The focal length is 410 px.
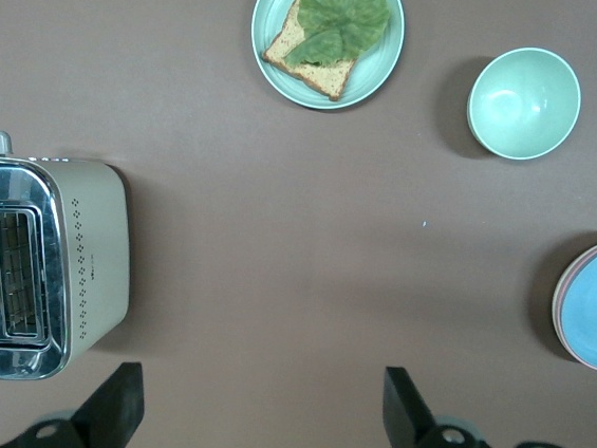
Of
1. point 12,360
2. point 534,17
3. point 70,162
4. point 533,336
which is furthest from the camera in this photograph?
point 533,336

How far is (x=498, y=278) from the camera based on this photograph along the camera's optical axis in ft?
1.951

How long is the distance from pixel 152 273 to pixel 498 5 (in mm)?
609

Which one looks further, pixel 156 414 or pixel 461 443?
pixel 156 414

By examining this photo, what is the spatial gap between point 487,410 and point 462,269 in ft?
0.734

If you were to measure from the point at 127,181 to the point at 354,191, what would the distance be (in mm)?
332

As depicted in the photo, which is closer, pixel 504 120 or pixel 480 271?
pixel 504 120

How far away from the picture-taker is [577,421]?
0.612 m

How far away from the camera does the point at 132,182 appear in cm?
59.6

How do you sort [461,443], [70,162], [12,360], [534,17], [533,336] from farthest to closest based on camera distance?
1. [533,336]
2. [534,17]
3. [70,162]
4. [12,360]
5. [461,443]

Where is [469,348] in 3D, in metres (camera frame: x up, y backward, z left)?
(-0.185, -0.608, -0.255)

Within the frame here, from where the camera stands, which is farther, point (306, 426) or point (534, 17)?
point (306, 426)

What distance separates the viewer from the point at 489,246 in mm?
590

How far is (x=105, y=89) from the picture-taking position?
581 millimetres

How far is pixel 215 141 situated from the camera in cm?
58.6

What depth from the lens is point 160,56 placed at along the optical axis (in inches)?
22.57

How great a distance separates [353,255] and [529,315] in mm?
273

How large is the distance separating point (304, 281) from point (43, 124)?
0.446 meters

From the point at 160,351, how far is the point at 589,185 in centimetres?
67.1

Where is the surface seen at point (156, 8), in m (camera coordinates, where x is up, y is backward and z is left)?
(0.298, -0.566, 0.196)

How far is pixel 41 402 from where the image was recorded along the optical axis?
0.644 meters

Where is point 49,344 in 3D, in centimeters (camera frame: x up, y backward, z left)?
(-13.9, -45.8, 28.7)

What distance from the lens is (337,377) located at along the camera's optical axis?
0.621 metres
